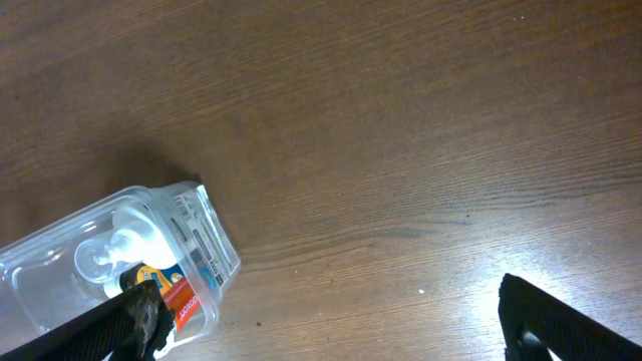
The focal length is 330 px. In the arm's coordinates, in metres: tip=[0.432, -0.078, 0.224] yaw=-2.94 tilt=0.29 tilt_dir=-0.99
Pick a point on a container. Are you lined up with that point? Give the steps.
Container: at (154, 226)
Where the gripper would land: (344, 177)
Offset right in the picture ≈ -0.140 m
Offset up in the picture ≈ -0.025 m
Picture right, in the arm's axes = (cos(yaw), sin(yaw)) = (cos(-2.94), sin(-2.94)) = (-0.980, -0.200)
Picture up, in the arm's axes = (-sin(yaw), cos(yaw)) = (0.200, -0.980)
Move = offset right × picture right + offset up × picture up = -0.140 × (-0.980, -0.200) + (-0.025) × (0.200, -0.980) = (0.132, 0.053) m
New position = tip + move = (0.432, -0.078) + (0.132, 0.053) = (0.564, -0.025) m
Length of the move = √(0.132² + 0.053²) = 0.142 m
Lined up (within 0.02 m)? 0.142 ≥ 0.02, so no
